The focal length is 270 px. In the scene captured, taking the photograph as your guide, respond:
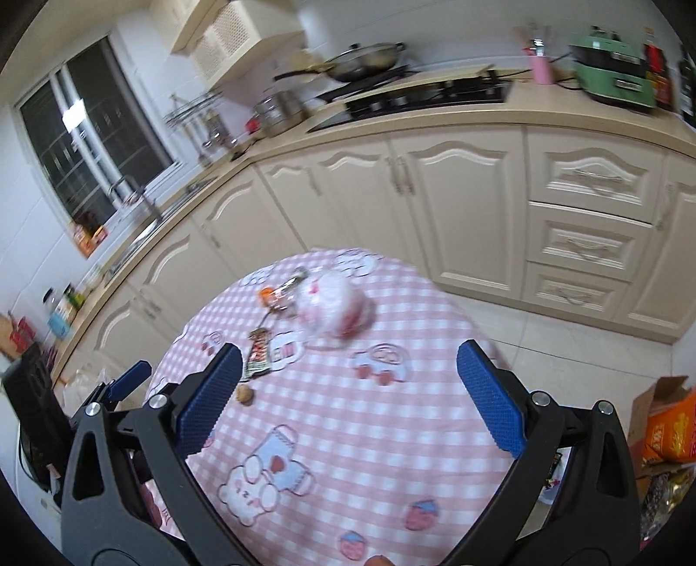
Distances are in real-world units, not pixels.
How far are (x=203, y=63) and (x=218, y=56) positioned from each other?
21.5cm

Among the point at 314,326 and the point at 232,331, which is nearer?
the point at 314,326

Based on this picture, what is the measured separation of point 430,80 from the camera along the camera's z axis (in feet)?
2.042

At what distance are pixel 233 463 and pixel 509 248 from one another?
2.896 ft

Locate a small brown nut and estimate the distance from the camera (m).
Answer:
(245, 395), 0.287 m

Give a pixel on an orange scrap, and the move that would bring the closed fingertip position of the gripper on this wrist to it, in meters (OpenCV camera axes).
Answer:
[266,295], offset (-0.122, 0.003, 0.249)

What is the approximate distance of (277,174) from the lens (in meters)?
1.209

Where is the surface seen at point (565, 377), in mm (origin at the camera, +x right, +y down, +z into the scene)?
(768, 386, 664)

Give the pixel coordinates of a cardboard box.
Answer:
(656,400)

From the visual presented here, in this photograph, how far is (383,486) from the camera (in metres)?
0.173

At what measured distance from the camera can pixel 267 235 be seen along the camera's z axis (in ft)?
4.614

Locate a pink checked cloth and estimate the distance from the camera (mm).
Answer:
[391, 418], 220 mm

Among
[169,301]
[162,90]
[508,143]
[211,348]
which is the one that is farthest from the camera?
[162,90]

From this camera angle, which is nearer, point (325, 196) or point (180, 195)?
point (325, 196)

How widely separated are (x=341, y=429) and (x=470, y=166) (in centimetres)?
68.8

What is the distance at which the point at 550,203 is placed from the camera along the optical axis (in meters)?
0.556

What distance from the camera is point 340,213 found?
1.166 metres

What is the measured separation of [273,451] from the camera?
231 millimetres

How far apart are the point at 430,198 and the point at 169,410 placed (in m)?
0.864

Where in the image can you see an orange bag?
[670,430]

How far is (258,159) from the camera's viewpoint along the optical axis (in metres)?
1.199

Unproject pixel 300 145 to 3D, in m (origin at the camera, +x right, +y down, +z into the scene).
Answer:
(-0.192, -0.483, 0.963)
